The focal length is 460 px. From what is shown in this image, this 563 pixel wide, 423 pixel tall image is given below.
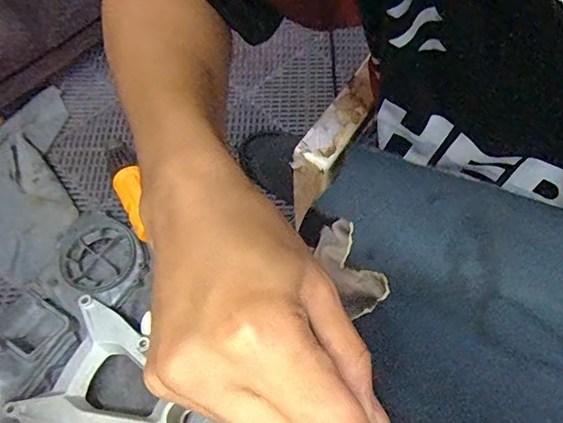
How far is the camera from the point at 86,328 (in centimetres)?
84.8

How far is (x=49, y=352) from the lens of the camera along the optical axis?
0.82 meters

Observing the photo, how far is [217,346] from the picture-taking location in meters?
0.14

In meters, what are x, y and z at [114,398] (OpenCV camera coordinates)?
(-0.280, 0.319, 0.800)

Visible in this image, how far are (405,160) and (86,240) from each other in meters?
0.76

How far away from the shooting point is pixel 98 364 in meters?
0.79

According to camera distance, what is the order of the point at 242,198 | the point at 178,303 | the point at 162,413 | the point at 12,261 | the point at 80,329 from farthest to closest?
1. the point at 12,261
2. the point at 80,329
3. the point at 162,413
4. the point at 242,198
5. the point at 178,303

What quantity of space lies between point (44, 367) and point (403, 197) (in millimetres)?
735

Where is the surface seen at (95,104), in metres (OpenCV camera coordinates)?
(-0.421, -0.240, 1.148)

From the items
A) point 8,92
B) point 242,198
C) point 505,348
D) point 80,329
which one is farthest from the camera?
point 8,92

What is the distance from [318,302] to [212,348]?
4.8cm

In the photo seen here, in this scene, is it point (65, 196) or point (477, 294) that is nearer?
point (477, 294)

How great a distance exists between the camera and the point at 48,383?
813 millimetres

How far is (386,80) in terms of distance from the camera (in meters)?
0.30

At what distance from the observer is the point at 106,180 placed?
40.76 inches

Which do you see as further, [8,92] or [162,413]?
[8,92]

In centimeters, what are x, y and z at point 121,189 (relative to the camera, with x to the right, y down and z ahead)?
(-29.5, -3.7, 91.8)

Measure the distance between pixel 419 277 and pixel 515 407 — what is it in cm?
10.0

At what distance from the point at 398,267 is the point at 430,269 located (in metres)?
0.02

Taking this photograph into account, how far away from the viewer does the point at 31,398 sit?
764 millimetres

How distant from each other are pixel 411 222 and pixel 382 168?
0.160 ft

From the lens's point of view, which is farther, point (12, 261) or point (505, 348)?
point (12, 261)

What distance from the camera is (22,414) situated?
2.490 ft
